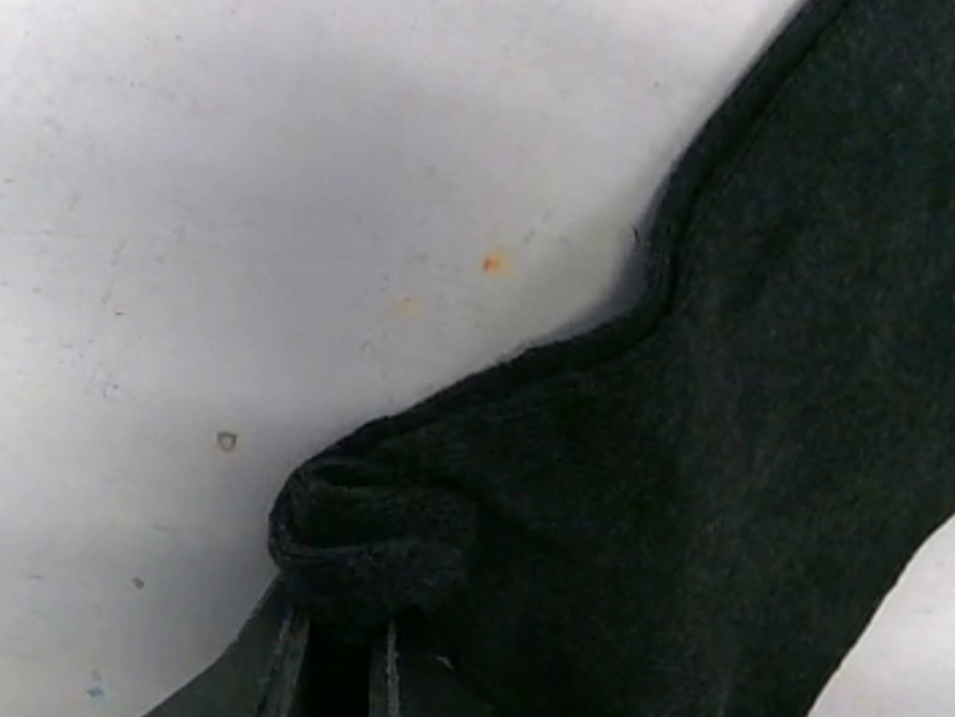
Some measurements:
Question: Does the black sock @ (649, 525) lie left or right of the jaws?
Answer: right

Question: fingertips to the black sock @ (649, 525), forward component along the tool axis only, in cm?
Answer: 1.8

